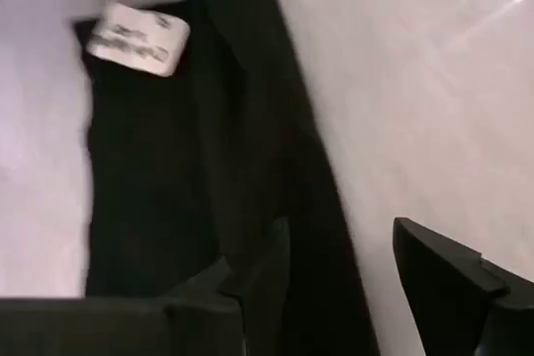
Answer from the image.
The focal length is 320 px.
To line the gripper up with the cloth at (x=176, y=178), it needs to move 8.3 cm to the left.
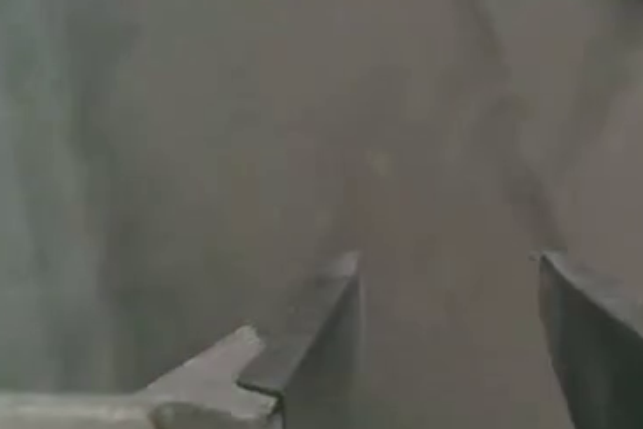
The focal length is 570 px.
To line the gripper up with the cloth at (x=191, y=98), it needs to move 6.7 cm to the left.
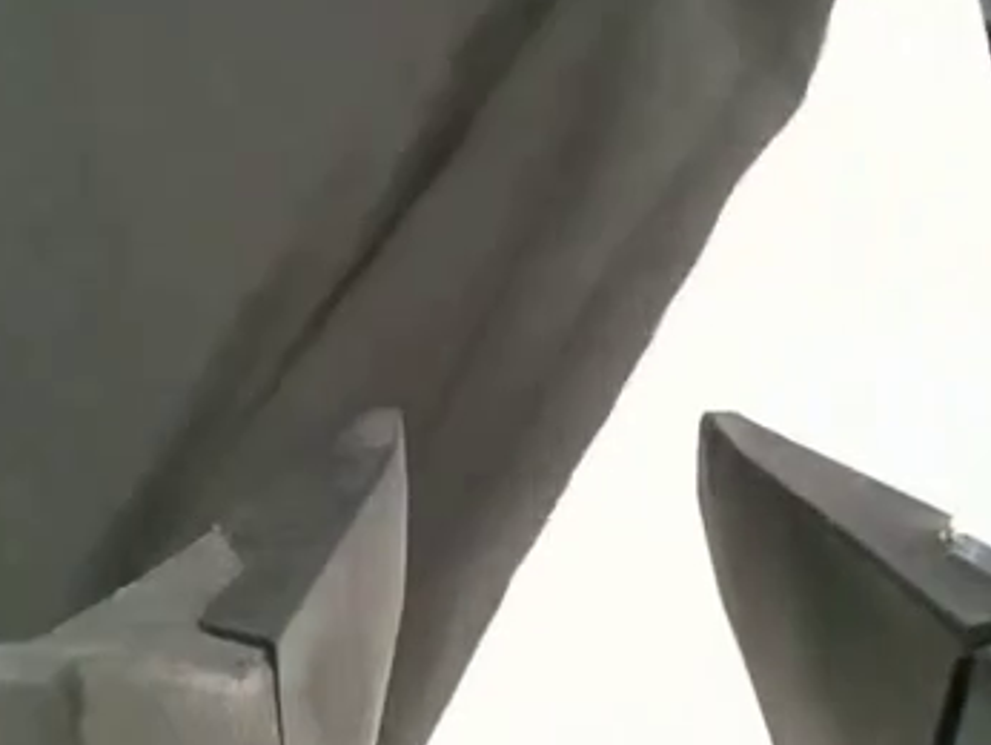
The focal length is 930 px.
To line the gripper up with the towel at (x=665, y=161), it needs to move 3.7 cm to the right.
